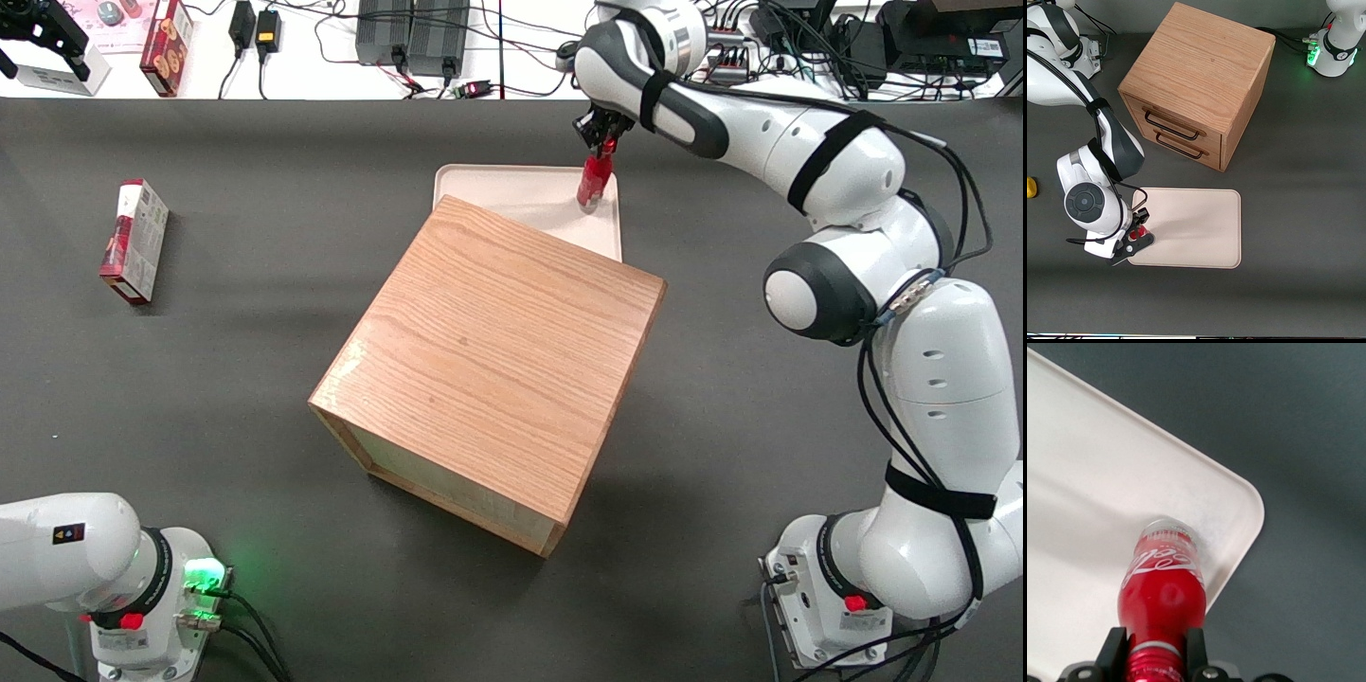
quick check: the bottle at <1159, 583> or the surface at <1202, 370> closer to cam?
A: the surface at <1202, 370>
B: the bottle at <1159, 583>
Answer:
B
Distance of the surface at <1088, 481> from the lens?
A: 29.9 centimetres
B: 16.2 centimetres
C: 8.7 centimetres
Answer:
A
Range to the surface at <1131, 475>?
A: 30.1 centimetres
B: 149.7 centimetres
C: 51.4 centimetres
D: 87.7 centimetres
Answer:
A
Depth reading at the surface at <1285, 597>?
A: 32.8 centimetres
B: 16.0 centimetres
C: 67.5 centimetres
Answer:
A
